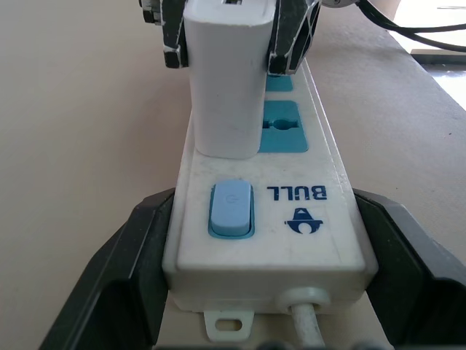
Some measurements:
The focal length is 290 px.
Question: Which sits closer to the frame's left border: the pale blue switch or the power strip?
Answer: the pale blue switch

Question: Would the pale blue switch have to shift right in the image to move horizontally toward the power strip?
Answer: yes

